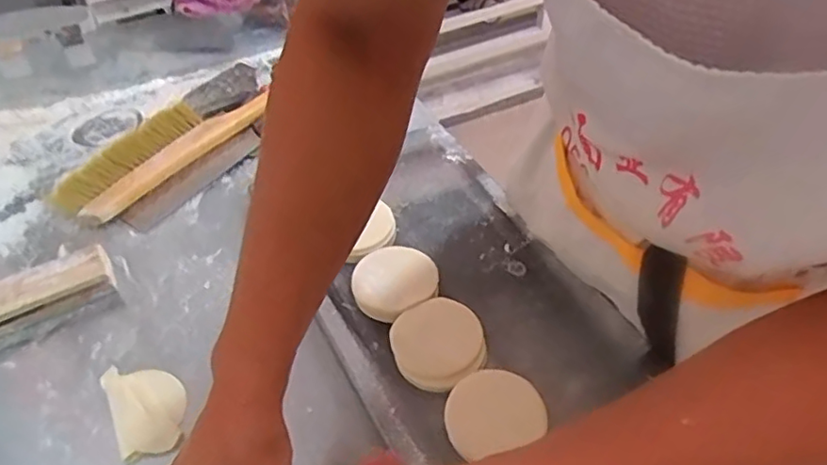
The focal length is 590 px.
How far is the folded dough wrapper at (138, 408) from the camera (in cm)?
55.1
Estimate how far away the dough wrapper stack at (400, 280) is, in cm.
60.9
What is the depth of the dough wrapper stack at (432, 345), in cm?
55.4
